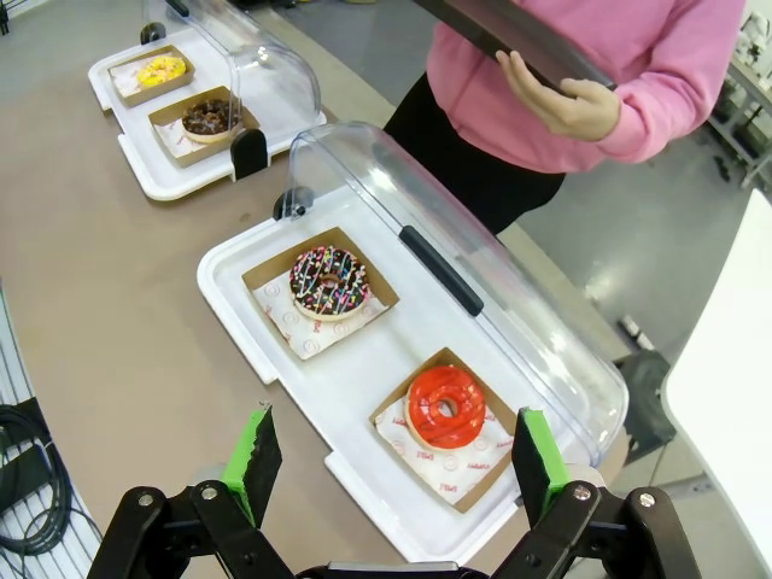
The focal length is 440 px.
required jaw opening for the chocolate sprinkled donut at <328, 278> (millimetres)	88
the pink hoodie at <666, 48> range from camera (millimetres)	415
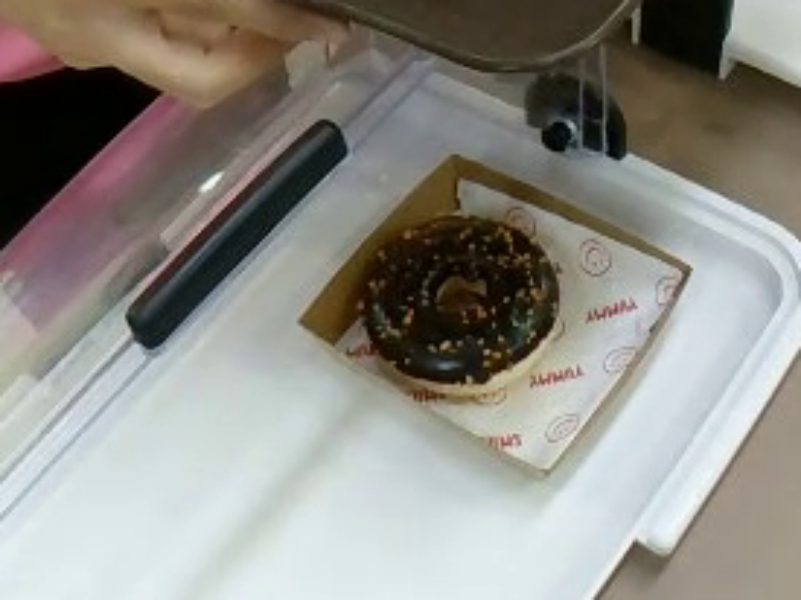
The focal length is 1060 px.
required jaw opening for the chocolate donut at <458, 301> (millimetres)	91
the chocolate donut at <458, 301> range from camera (millimetres)	493
